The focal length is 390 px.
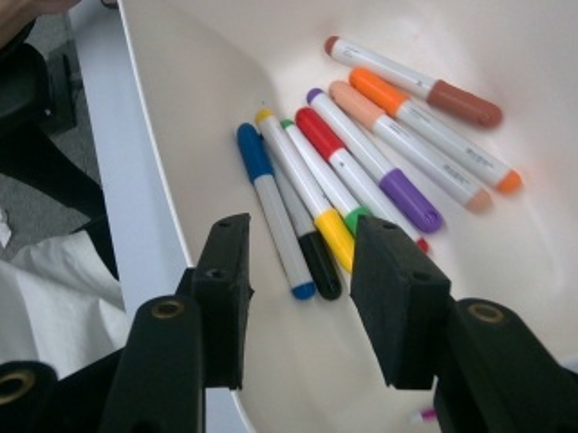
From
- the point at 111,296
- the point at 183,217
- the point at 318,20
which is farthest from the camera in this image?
the point at 111,296

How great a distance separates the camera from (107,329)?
373mm

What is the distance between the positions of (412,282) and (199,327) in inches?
1.54

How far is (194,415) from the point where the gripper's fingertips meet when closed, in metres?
0.069

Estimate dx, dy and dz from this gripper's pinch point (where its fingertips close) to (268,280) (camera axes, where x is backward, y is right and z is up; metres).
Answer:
(-0.128, -0.014, -0.033)

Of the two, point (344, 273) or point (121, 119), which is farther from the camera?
point (121, 119)

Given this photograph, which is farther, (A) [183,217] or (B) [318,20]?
(B) [318,20]

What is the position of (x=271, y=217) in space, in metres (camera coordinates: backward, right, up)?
(-0.262, -0.012, -0.001)

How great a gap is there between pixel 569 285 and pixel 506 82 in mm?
129

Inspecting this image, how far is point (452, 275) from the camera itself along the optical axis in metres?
0.250

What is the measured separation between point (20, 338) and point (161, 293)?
0.169 metres

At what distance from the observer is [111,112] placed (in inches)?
14.01

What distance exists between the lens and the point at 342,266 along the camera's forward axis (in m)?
0.256

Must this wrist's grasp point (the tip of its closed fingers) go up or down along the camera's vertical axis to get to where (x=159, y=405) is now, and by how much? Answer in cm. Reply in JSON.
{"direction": "down", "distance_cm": 1.8}

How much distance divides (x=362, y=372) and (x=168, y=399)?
0.214 m

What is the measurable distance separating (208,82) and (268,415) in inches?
7.73

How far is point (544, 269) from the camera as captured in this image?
240mm

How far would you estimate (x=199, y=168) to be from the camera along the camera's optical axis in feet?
0.625

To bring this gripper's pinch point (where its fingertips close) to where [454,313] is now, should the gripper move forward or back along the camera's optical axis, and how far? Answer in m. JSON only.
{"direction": "back", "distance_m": 0.041}

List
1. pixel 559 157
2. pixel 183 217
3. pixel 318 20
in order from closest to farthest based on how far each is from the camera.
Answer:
pixel 183 217 < pixel 559 157 < pixel 318 20

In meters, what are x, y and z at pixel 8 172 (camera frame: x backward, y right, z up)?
(-0.455, -0.343, 0.054)

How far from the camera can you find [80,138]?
1.211 m

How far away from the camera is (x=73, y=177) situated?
523 millimetres

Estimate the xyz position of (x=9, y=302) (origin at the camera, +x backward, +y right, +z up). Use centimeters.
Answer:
(-36.3, -27.2, -8.4)

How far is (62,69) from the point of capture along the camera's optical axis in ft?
4.224

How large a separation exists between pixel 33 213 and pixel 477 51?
1333 millimetres
